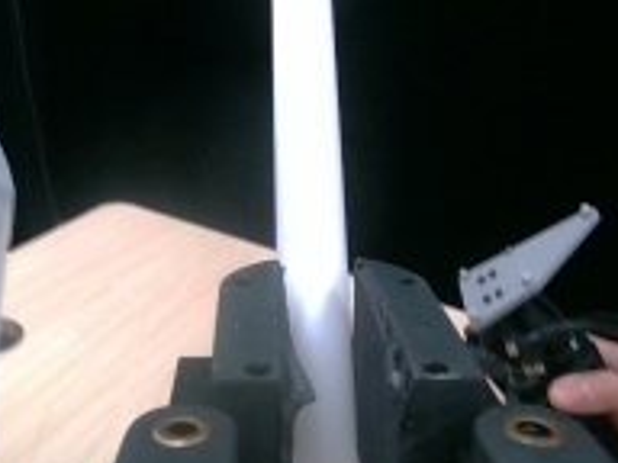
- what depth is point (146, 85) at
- The depth of point (146, 85) is 150.6 cm.
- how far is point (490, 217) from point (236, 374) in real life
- The 3D distance between point (236, 374) and point (490, 217) comes to 113.0 cm.
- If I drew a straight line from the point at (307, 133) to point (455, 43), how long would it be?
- Straight-line distance, the point at (307, 133) to point (455, 43): 104.4 cm.
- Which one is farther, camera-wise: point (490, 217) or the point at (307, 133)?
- Of point (490, 217) and the point at (307, 133), the more remote from the camera is point (490, 217).
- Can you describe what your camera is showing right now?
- My dark gripper jaws are around a bright white, long upright object above a light wooden surface, with a grey metal-looking device and part of someone's hand at the right against a black background.
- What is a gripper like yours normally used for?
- It is used for grasping and holding objects.
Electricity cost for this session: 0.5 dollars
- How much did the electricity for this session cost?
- 0.5 dollars
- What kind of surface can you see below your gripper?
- A light wood tabletop
